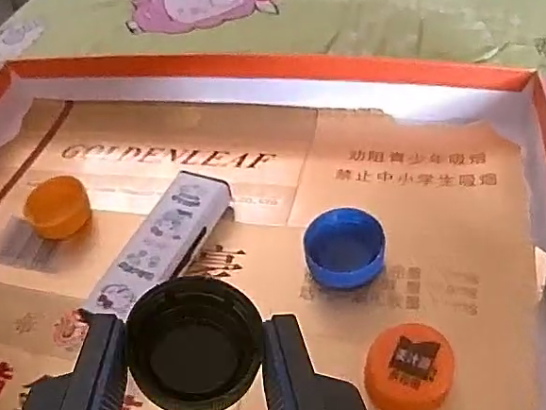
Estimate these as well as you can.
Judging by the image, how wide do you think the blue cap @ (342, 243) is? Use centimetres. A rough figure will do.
approx. 3 cm
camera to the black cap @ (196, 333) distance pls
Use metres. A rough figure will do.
approx. 0.12 m
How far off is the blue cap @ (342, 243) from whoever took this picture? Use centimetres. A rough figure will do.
approx. 22 cm
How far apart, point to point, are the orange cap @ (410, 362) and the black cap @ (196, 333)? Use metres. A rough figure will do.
approx. 0.09 m
